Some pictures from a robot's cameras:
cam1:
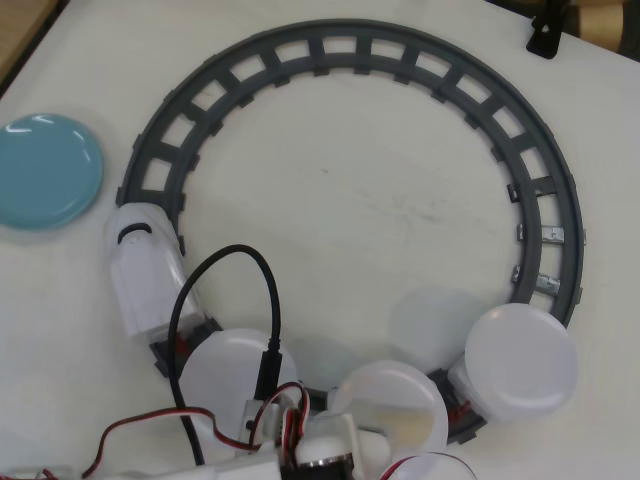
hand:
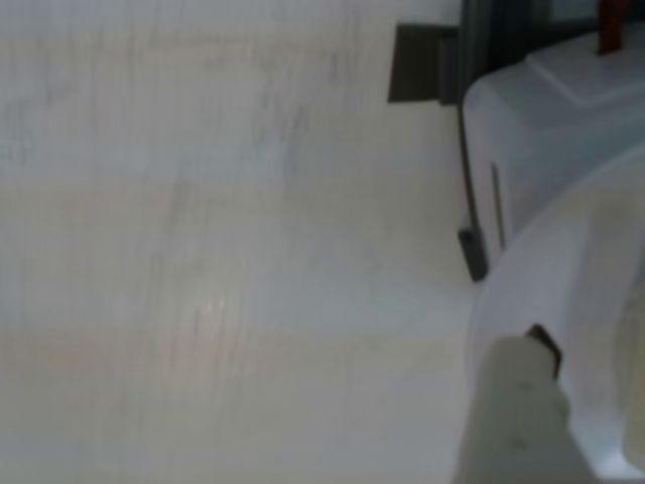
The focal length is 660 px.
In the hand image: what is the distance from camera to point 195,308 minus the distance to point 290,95 It's 0.032 meters deeper.
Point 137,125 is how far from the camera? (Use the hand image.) I'd say 0.177 meters.
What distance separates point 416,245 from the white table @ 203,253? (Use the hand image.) Roughly 0.064 meters in a straight line.
